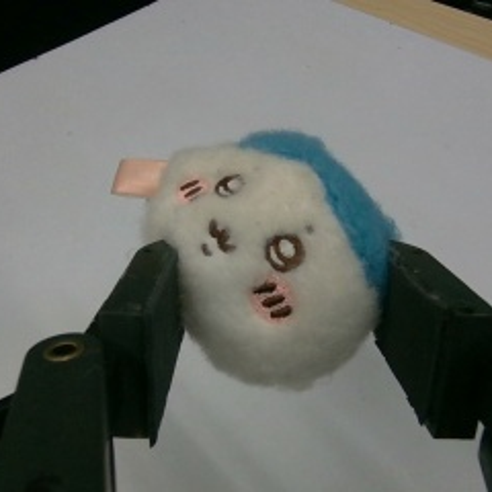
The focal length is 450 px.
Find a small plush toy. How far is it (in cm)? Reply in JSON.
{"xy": [275, 228], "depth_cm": 7.4}
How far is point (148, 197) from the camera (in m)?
0.10
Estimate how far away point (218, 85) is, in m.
0.35
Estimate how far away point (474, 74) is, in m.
0.33
